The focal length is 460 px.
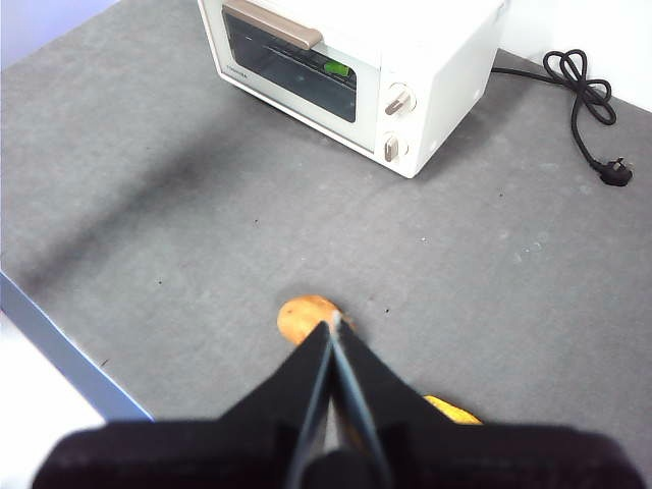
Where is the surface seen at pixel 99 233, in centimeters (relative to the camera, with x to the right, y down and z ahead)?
(-30.9, -1.2, 60.8)

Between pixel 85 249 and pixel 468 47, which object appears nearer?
pixel 468 47

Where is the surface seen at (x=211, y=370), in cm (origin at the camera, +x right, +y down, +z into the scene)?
(-13.8, 14.3, 51.6)

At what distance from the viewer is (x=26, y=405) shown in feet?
1.631

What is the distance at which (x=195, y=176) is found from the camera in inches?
25.90

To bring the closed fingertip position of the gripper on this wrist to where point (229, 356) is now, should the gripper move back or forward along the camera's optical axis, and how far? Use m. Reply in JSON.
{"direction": "forward", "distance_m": 0.391}

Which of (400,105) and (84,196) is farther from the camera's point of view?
(84,196)

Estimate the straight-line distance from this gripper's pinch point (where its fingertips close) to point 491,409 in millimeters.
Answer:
427

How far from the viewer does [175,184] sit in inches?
25.59

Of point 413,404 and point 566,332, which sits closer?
point 413,404

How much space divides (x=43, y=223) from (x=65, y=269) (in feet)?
0.281

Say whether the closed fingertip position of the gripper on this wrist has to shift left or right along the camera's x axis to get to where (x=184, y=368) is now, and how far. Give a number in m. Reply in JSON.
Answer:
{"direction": "left", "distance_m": 0.167}

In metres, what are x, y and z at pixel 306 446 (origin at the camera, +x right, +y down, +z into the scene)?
(-0.005, 0.037, 0.084)

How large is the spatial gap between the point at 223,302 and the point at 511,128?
1.633 ft

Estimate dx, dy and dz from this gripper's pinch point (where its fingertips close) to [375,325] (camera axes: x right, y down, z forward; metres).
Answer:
(0.049, 0.072, 0.411)

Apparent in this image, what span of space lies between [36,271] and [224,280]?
0.780 feet

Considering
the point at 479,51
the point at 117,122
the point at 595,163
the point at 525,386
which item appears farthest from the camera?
the point at 117,122

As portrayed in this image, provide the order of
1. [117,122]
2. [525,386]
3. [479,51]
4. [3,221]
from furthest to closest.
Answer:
[117,122] → [3,221] → [479,51] → [525,386]

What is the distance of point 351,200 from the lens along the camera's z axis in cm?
63.8

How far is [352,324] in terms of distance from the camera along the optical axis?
544mm

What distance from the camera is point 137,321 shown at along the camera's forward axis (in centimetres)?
54.6

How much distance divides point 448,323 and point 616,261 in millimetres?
238

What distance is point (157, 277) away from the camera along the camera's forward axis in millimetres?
575

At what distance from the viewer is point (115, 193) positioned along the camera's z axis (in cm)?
64.2

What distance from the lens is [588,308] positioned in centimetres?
55.4

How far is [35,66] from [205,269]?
517mm

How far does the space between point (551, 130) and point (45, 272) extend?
2.409 ft
